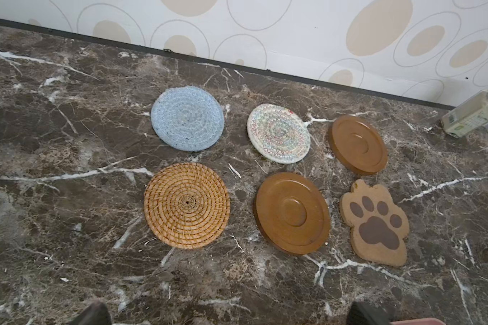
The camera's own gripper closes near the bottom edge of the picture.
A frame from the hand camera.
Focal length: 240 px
the wooden disc forward offset from the gripper tips along the approach axis:
33.7 cm
the wooden disc sideways distance from gripper:
right by 22.8 cm
forward end effector travel left to the paw:
23.4 cm
